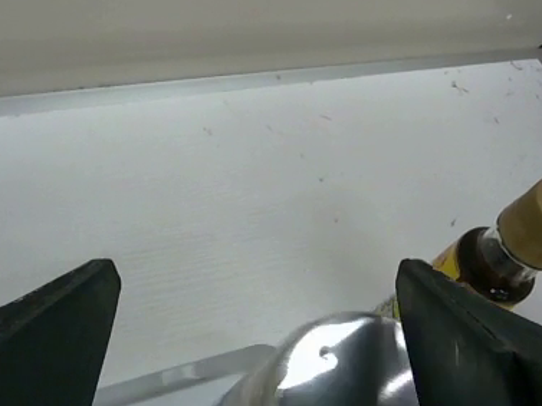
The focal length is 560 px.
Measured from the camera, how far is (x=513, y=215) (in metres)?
0.214

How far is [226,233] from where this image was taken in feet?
1.113

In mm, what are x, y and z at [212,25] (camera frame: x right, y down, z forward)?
(-41, -124, 392)

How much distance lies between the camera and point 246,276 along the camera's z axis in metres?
0.327

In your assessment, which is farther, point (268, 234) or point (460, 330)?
point (268, 234)

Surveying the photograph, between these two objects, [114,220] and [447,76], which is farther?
[447,76]

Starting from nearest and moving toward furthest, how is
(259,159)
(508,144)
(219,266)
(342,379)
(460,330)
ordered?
1. (460,330)
2. (342,379)
3. (219,266)
4. (259,159)
5. (508,144)

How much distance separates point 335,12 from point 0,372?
1.265ft

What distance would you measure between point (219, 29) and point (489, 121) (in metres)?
0.228

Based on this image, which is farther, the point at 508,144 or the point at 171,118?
the point at 508,144

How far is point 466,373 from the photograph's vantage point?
0.097 meters

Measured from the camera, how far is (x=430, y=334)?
0.119 meters

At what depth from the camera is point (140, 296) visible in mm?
305

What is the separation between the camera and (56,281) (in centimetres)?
12.4

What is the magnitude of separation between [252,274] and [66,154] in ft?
0.445

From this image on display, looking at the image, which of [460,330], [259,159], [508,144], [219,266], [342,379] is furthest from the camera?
[508,144]

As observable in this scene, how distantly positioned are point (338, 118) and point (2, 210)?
0.768 feet

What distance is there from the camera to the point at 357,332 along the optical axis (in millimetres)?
152

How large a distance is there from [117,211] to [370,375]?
222 millimetres

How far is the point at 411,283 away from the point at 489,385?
50 millimetres

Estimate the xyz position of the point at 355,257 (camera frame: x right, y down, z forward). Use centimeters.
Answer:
(5.3, 3.4, 35.2)

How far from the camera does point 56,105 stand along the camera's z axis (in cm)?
36.6

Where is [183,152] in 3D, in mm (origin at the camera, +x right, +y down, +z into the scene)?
(-57, -32, 364)
